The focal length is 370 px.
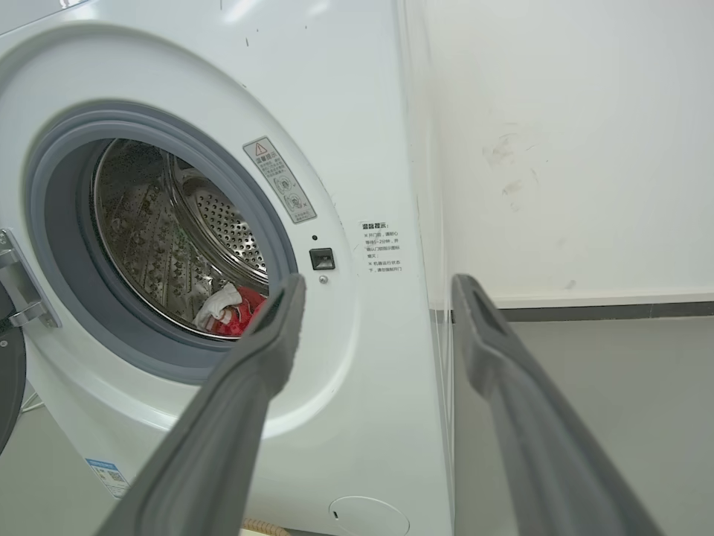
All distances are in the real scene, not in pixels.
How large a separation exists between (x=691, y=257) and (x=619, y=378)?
0.348 m

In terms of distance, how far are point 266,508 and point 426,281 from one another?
47.0cm

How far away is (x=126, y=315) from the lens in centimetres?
52.7

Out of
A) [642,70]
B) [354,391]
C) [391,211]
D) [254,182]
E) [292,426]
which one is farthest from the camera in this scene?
[642,70]

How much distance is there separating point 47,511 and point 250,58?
92.9 centimetres

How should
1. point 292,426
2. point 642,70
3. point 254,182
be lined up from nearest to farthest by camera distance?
point 254,182
point 292,426
point 642,70

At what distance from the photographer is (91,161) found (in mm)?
451

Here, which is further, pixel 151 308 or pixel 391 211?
pixel 151 308

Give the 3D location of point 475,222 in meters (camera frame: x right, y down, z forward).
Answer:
(0.292, -0.112, 0.893)

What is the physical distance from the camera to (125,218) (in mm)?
594

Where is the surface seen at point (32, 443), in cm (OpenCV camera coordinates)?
(-79.6, 43.0, 89.5)

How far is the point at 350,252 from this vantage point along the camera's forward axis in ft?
1.130

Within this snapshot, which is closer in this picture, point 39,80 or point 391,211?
point 391,211

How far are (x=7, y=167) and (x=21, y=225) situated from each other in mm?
71

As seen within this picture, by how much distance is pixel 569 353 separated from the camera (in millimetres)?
840

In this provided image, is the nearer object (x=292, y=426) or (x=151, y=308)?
(x=292, y=426)

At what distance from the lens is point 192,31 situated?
0.275 meters

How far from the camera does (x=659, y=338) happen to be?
820mm

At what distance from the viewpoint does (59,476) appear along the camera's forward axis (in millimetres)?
783

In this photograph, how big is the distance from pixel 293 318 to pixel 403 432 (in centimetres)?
36.6

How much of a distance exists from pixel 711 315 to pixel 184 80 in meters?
1.185

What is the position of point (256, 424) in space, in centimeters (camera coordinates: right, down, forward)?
(-2.1, 3.2, 7.6)

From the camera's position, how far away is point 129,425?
1.758 ft
